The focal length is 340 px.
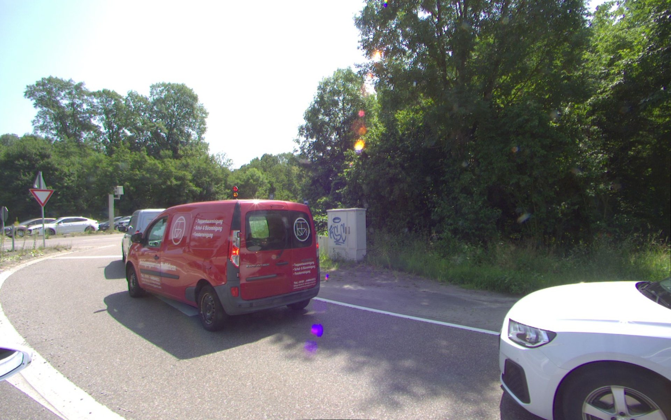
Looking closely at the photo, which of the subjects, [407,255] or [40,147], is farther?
[40,147]

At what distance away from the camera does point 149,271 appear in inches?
242

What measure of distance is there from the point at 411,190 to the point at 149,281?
8.53 meters

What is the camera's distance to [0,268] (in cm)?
1007

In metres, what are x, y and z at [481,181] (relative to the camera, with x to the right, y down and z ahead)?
(4.68, -1.09, 11.02)

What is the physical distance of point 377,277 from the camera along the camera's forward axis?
28.7 ft

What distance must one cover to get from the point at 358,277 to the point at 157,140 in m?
69.4

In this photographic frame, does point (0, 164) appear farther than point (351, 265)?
Yes

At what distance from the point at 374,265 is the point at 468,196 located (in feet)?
12.3

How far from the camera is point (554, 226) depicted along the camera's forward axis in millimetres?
11591

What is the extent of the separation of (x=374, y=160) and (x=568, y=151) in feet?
20.3

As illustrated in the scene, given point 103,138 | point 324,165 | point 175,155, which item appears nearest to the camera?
point 324,165

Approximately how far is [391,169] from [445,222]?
9.06 feet

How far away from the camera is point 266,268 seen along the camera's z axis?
4696 millimetres

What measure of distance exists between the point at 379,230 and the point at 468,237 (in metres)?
3.29

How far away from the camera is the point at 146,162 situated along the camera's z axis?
1971 inches

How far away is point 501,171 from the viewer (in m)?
10.7

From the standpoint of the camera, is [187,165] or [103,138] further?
[103,138]

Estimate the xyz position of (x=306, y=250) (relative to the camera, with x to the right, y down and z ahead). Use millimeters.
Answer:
(-448, 495, 5271)

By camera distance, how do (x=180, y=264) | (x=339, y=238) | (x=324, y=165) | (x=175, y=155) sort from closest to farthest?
(x=180, y=264), (x=339, y=238), (x=324, y=165), (x=175, y=155)

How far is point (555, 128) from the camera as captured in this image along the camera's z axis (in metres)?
10.6

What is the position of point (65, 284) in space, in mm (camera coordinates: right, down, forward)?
(-6282, 1520, 7978)

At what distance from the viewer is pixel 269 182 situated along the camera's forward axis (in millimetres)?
72660
